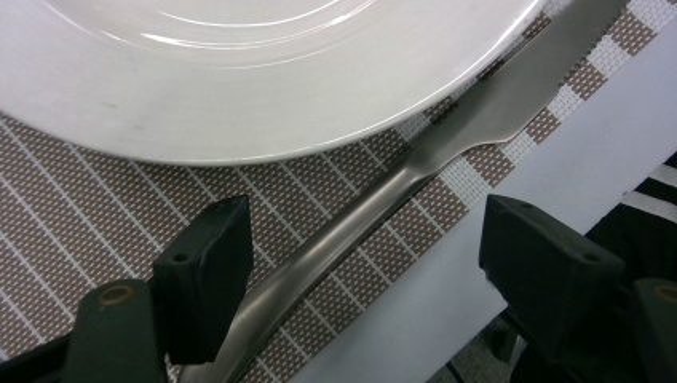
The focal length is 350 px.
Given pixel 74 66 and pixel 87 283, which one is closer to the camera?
pixel 74 66

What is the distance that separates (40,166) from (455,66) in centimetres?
14.0

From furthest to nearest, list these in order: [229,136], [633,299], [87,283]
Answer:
[87,283] → [229,136] → [633,299]

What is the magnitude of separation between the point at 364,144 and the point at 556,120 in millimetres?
69

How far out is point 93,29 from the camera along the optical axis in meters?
0.097

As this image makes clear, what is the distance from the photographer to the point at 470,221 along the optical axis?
0.122m

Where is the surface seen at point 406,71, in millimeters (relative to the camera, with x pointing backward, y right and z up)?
(-92, 18, 32)

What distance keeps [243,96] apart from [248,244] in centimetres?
4.0

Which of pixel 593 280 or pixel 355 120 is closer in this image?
pixel 593 280

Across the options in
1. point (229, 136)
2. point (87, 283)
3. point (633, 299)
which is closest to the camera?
point (633, 299)

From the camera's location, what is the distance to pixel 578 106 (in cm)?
12.4

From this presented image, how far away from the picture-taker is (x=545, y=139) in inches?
4.86

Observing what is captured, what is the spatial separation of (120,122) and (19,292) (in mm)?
82

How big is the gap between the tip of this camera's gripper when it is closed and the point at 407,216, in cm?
1.7

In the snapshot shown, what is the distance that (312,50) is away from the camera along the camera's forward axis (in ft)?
0.331

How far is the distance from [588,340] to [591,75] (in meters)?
0.101

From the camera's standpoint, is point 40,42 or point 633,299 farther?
point 40,42

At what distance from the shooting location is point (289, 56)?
0.326ft

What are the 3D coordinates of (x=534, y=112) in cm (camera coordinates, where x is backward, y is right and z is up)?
(-12.3, 7.0, 2.8)

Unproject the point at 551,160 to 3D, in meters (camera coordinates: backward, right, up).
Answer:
(-0.123, 0.076, 0.011)

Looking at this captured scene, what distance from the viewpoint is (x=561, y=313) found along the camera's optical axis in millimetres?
66

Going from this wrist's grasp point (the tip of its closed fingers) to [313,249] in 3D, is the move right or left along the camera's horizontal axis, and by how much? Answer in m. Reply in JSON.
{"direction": "left", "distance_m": 0.018}

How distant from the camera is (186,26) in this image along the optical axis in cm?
10.7

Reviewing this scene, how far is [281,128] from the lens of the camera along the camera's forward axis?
8.8 centimetres

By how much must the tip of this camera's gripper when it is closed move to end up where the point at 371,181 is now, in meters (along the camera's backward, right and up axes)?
(-0.010, 0.002, 0.011)

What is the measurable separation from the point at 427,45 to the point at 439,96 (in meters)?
0.017

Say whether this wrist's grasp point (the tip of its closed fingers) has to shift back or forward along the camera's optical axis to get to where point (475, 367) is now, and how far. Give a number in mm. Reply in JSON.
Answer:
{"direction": "forward", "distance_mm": 590}
